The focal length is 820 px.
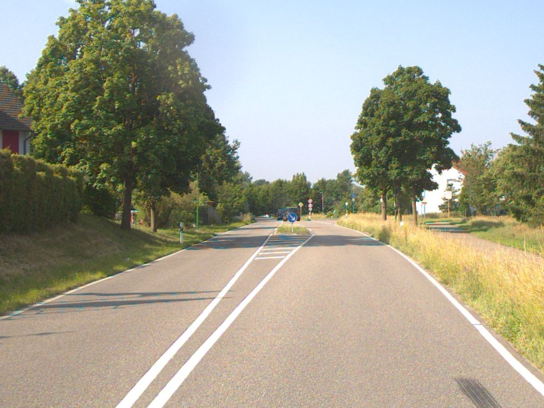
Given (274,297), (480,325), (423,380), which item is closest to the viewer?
(423,380)

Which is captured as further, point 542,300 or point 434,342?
point 434,342

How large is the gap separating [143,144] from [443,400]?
2900 centimetres

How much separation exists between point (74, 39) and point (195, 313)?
25.3 meters

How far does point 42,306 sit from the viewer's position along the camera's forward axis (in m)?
14.4

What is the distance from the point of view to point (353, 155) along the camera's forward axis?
199 feet

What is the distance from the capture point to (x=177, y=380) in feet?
24.4

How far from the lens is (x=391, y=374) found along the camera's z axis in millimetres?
7744

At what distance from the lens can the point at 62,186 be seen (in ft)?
97.6

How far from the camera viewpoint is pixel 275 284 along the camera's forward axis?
679 inches

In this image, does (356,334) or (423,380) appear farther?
(356,334)

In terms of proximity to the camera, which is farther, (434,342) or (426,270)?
(426,270)

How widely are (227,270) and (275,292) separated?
5924mm

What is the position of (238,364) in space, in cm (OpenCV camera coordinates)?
(-33, 151, 820)

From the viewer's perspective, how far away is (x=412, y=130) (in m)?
50.8

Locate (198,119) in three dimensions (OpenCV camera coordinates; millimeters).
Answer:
(-3290, -3651, 37666)

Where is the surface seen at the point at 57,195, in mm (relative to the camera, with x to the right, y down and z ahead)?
(-7346, -257, 29014)

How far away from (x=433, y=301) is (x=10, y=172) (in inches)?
547

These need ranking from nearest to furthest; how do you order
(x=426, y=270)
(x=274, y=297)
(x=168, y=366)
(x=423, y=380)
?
(x=423, y=380) < (x=168, y=366) < (x=274, y=297) < (x=426, y=270)

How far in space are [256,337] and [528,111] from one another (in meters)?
56.8

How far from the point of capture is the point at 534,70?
214 ft

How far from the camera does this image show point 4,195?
905 inches

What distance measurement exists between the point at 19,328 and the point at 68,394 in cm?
496
